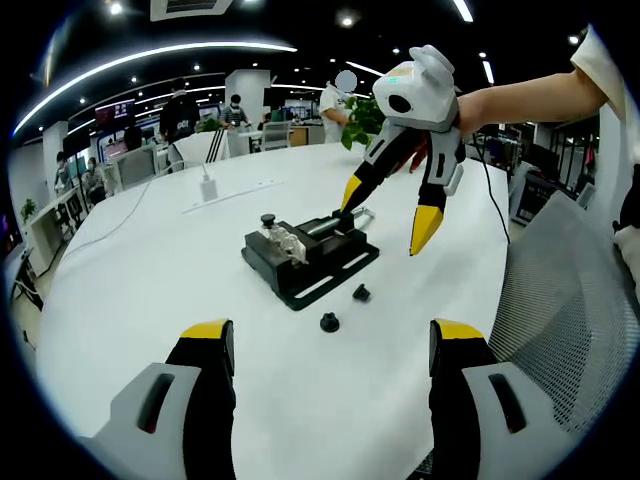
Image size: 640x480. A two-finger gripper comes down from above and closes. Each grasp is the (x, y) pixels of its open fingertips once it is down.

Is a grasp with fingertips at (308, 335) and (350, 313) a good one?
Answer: No

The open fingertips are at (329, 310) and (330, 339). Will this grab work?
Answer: Yes

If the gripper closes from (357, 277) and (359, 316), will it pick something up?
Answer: Yes

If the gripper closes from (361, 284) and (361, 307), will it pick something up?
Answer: Yes

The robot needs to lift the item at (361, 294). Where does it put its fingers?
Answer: [[360, 315], [361, 278]]

